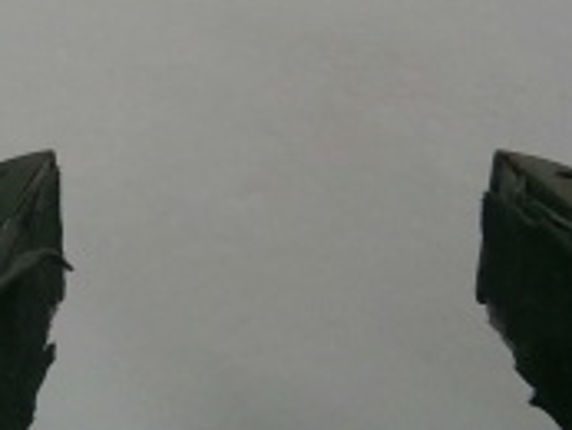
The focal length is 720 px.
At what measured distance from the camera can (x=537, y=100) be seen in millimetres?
207

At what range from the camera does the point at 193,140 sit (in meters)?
0.205

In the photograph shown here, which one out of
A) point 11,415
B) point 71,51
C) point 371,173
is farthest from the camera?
point 71,51

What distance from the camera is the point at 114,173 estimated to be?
0.201m

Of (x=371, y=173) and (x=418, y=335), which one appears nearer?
(x=418, y=335)

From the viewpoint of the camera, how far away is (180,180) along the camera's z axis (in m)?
0.199

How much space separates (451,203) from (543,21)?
0.069 meters

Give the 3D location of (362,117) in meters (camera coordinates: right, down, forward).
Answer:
(0.021, -0.028, 0.206)

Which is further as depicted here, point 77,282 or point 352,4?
point 352,4

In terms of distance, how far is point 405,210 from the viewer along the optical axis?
19.3 centimetres

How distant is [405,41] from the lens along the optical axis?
218 mm

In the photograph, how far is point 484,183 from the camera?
0.642ft

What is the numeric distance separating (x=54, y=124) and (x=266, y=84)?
0.212 ft

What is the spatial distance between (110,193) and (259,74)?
0.188ft

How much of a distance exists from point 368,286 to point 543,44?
0.093 m

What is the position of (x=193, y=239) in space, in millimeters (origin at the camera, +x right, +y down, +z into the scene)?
(-25, 6, 191)

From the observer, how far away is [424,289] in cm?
18.3

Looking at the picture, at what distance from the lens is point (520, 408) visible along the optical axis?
0.170 metres

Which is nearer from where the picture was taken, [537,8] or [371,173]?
[371,173]

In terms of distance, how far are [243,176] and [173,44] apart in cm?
5.4

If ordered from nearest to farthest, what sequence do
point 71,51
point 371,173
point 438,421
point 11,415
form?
1. point 11,415
2. point 438,421
3. point 371,173
4. point 71,51

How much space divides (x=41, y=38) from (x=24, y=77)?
0.053 feet

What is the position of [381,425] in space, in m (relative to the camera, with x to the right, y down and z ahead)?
(0.021, 0.047, 0.169)
